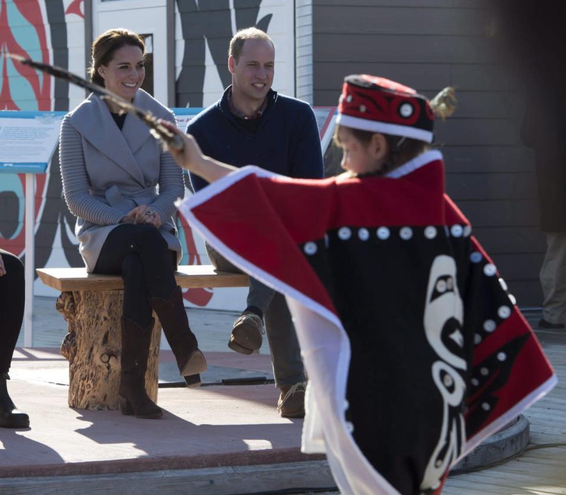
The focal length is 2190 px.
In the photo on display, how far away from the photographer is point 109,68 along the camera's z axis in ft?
29.7

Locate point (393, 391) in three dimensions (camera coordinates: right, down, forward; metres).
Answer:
(0.22, 0.29, 4.37)

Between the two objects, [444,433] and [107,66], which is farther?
[107,66]

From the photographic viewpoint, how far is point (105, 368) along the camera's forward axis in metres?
8.79

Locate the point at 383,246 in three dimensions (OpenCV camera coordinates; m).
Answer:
(0.20, 0.00, 4.40)

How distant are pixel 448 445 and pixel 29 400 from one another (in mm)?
4943

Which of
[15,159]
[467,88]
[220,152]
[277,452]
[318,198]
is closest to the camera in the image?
[318,198]

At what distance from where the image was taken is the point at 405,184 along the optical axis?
4449 mm

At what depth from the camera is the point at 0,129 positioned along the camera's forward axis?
535 inches

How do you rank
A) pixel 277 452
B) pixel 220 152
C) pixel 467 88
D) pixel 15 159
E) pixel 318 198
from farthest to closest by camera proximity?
pixel 467 88, pixel 15 159, pixel 220 152, pixel 277 452, pixel 318 198

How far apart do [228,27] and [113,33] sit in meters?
7.99

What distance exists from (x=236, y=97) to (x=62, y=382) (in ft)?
6.77

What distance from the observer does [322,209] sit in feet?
14.4

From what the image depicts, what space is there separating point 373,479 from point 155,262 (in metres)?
4.01

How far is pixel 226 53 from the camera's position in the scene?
17.1 m

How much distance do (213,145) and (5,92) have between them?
11774mm

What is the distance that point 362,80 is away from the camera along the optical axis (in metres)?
4.49

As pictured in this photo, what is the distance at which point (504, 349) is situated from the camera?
15.6 feet

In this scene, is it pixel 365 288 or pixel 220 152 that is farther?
pixel 220 152

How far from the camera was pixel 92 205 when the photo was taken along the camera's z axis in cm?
868

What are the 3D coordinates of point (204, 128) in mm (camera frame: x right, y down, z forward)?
(-322, -488, 8953)

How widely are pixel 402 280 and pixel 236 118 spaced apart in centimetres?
470

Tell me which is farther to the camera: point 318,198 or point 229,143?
point 229,143
